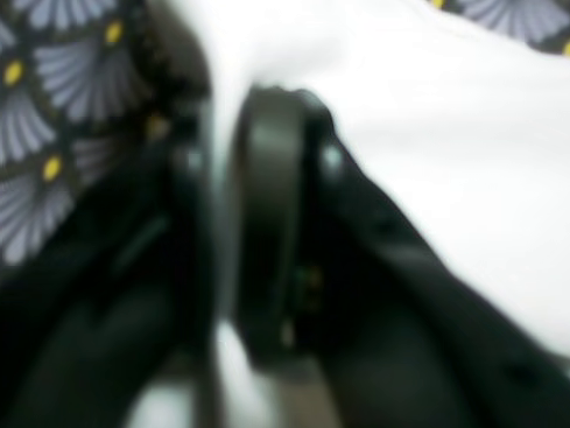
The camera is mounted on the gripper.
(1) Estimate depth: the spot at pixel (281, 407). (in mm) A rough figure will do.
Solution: 122 mm
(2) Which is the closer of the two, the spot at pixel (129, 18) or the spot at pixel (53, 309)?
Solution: the spot at pixel (53, 309)
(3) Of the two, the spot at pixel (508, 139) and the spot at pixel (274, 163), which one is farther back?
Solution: the spot at pixel (508, 139)
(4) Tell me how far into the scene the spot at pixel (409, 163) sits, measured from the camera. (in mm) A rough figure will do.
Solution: 151 mm
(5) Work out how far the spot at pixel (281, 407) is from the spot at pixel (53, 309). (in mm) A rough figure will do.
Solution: 65 mm
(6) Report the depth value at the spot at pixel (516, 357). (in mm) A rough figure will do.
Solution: 67 mm
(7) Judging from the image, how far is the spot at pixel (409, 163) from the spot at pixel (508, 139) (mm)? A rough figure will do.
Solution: 26 mm
